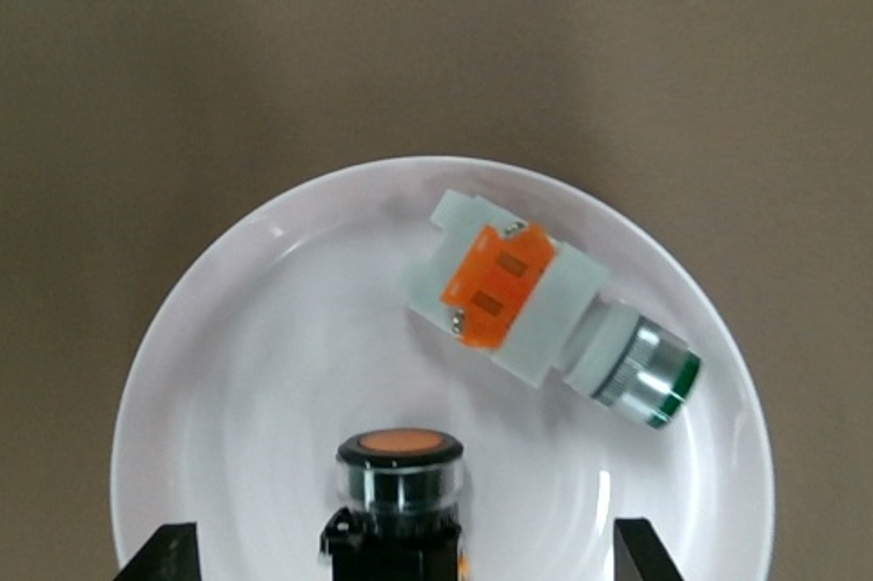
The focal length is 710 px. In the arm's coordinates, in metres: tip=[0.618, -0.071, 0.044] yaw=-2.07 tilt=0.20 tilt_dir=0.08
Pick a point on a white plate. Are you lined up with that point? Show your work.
White plate: pixel (285, 347)
Spot straight below the gripper: (418, 510)
Gap right in the picture ≈ -0.043 m
Gap up in the picture ≈ 0.041 m
Picture right, in the arm's axes = (cos(yaw), sin(yaw)) = (cos(-2.07), sin(-2.07)) = (-0.479, -0.878)
Picture up, in the arm's axes = (-sin(yaw), cos(yaw)) = (0.878, -0.479)
Move = gap right × picture right + gap up × picture up = -0.043 × (-0.479, -0.878) + 0.041 × (0.878, -0.479) = (0.057, 0.018) m
Goal = tip + move = (0.618, -0.071) + (0.057, 0.018) = (0.675, -0.053) m
Distance to move = √(0.057² + 0.018²) = 0.060 m
Lined up (within 0.02 m)? 0.060 ≥ 0.02, so no
